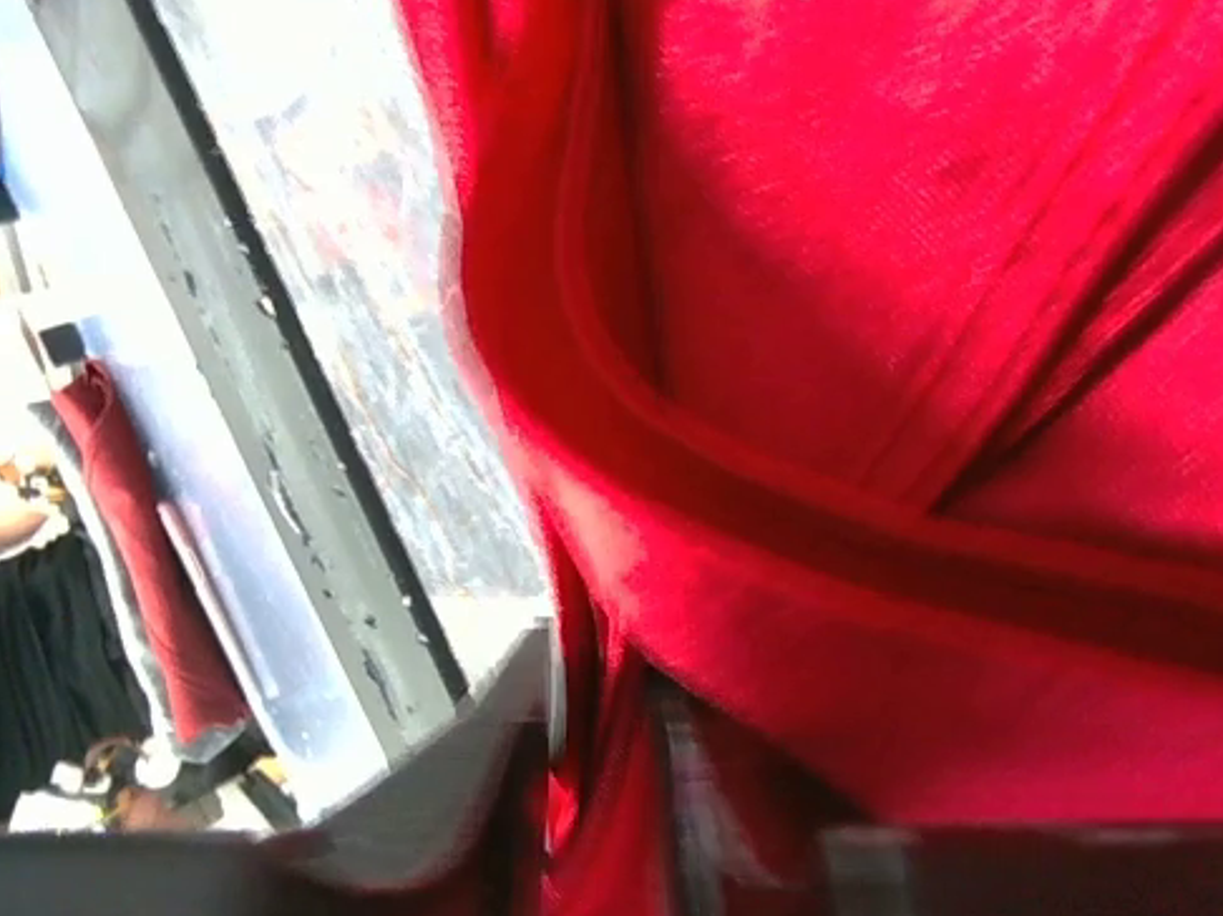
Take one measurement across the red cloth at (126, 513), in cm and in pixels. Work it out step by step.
True size ≈ 24.9 cm
Endpoints: (73, 380), (214, 728)
Size in pixels = √((214 - 73)² + (728 - 380)²) = 375 px
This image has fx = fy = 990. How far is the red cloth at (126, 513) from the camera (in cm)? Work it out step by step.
Depth = focal length · true size / size in pixels = 990 · 24.9 / 375 = 65.7 cm
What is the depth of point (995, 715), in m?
0.083
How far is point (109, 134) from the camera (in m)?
0.333
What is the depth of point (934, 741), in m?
0.086
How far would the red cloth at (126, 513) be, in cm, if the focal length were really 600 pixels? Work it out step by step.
Depth = focal length · true size / size in pixels = 600 · 24.9 / 375 = 39.8 cm
